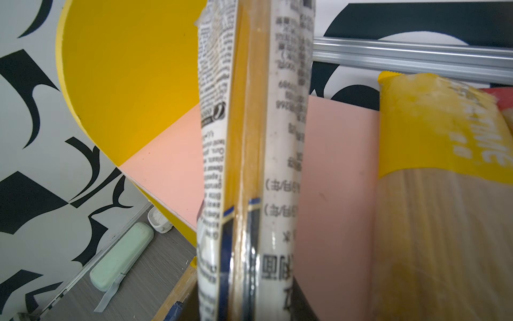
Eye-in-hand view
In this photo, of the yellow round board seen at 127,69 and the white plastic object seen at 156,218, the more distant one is the white plastic object.
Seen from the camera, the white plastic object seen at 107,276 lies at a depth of 19 inches.
